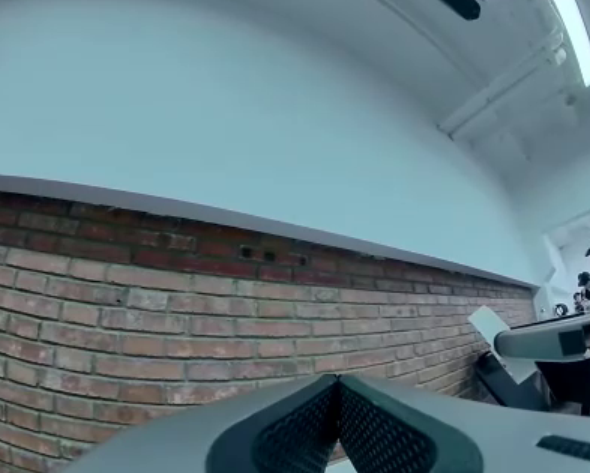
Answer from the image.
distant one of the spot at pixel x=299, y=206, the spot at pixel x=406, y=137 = The spot at pixel x=406, y=137
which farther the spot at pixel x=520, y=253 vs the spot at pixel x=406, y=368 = The spot at pixel x=520, y=253
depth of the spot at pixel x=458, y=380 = 853 mm
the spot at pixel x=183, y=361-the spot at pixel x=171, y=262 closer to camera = The spot at pixel x=183, y=361
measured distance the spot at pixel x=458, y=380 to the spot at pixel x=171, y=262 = 1415 mm
